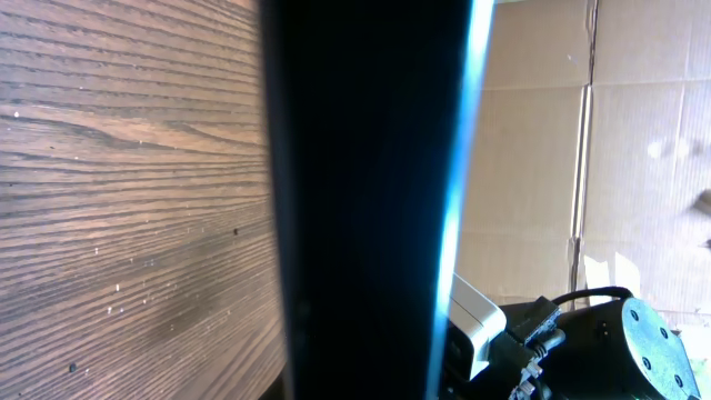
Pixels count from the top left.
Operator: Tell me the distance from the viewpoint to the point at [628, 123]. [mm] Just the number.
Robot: 834
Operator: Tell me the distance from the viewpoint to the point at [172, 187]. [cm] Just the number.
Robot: 21.0
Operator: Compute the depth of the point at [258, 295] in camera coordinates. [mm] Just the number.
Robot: 301
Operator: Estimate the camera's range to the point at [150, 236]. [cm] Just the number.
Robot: 19.6
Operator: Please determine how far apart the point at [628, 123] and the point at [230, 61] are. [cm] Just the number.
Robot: 93.1
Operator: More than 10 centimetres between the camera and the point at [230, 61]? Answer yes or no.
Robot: Yes.
